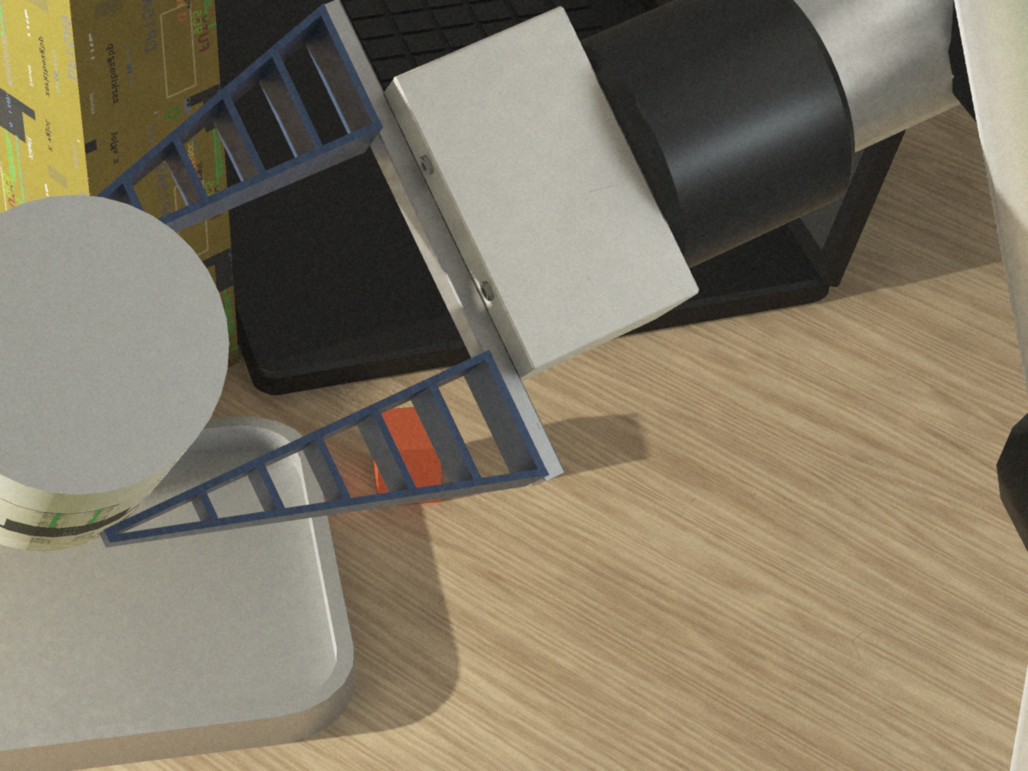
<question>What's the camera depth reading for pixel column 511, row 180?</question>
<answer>~66.5 centimetres</answer>
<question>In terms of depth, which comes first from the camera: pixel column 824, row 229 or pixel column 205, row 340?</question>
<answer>Pixel column 205, row 340</answer>
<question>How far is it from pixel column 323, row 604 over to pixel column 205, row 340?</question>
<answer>~44.1 centimetres</answer>
